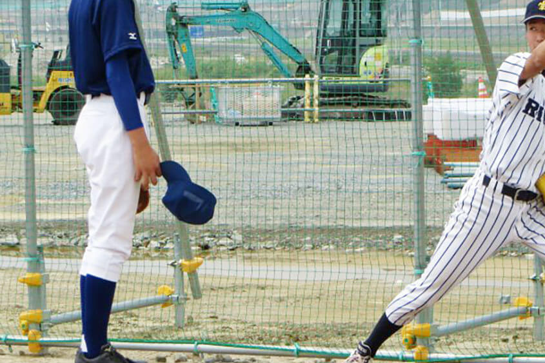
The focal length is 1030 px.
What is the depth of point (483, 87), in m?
15.586
